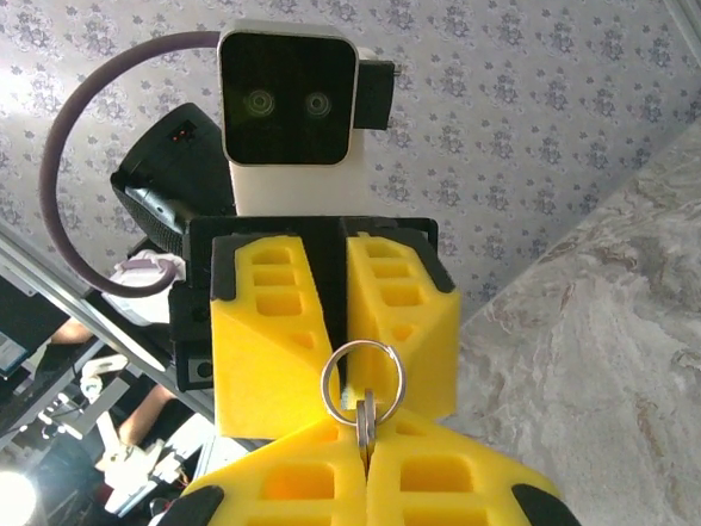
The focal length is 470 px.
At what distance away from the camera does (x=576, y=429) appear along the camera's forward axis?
1.554 feet

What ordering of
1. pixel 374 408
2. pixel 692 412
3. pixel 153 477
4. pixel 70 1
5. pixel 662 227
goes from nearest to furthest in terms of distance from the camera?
1. pixel 374 408
2. pixel 692 412
3. pixel 662 227
4. pixel 70 1
5. pixel 153 477

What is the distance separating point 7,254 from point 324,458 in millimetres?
811

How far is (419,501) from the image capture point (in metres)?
0.06

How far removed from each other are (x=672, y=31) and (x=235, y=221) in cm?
87.8

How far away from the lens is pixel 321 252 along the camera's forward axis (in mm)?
166

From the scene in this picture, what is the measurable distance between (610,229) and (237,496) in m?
0.72

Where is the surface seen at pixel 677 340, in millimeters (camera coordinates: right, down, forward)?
(332, 79, 461)

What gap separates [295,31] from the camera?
14.5 centimetres

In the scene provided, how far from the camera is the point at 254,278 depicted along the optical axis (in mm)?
124

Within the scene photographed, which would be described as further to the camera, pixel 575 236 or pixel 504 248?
pixel 504 248

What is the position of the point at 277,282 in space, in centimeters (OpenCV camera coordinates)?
(-2.0, 0.5, 12.6)

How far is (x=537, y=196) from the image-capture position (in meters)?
0.79

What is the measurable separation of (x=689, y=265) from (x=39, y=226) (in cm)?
88.6

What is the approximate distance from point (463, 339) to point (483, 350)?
6.0 centimetres

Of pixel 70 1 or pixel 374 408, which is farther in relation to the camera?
pixel 70 1

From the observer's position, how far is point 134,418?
1.33 meters

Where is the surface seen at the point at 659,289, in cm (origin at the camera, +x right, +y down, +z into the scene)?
(35.6, 3.0, 52.4)

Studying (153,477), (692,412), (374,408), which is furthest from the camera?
(153,477)

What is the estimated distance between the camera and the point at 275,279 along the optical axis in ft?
0.41

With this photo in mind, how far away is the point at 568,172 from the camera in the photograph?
0.78 m

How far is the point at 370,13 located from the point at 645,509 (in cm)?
68.3

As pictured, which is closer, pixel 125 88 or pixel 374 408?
pixel 374 408
